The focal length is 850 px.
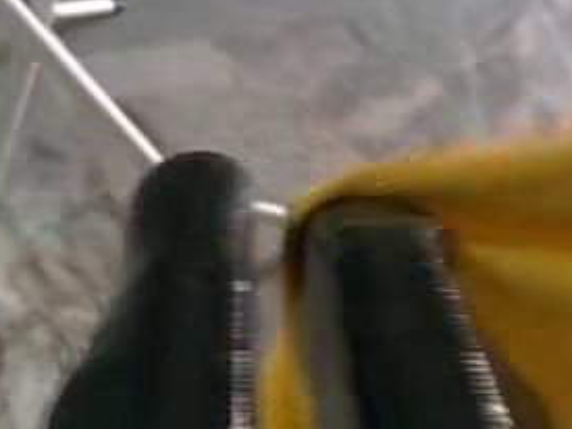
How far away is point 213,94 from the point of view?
116.7 centimetres

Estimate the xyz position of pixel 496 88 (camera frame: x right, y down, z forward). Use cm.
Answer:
(30.0, -18.2, 122.6)

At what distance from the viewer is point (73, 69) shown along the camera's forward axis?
2.269 ft

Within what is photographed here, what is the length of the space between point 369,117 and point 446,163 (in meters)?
1.09

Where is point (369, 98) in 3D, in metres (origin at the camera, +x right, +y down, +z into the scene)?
(0.115, -0.163, 1.188)

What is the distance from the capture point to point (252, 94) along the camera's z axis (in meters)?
1.17

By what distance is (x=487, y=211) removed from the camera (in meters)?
0.09

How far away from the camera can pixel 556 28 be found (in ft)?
4.39

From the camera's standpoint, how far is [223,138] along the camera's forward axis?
1.11 m

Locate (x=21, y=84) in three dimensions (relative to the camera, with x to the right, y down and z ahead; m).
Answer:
(-0.226, -0.111, 0.696)

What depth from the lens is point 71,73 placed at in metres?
0.69

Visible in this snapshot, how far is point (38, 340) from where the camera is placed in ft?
2.94

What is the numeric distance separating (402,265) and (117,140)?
2.418 feet

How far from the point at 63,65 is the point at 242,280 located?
0.64m

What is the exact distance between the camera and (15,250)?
0.97 m
